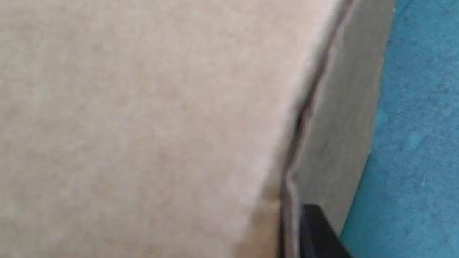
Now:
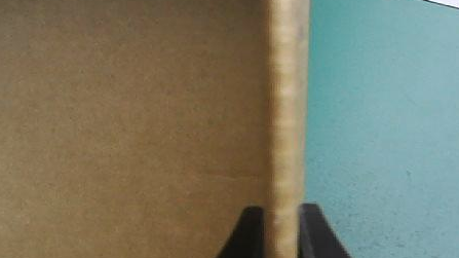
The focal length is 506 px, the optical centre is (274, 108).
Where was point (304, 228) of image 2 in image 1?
on the gripper
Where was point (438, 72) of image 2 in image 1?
out of view
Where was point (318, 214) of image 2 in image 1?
on the gripper
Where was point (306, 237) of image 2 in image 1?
on the gripper
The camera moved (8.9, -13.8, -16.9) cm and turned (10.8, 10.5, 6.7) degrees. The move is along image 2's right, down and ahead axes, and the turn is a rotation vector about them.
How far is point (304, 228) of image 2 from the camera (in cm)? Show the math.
In image 1: it moves with the camera, so can't triangulate
Estimated depth ≈ 10.5 cm
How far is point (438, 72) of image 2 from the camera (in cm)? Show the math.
In image 1: out of view, so can't triangulate
Estimated depth ≈ 54.8 cm
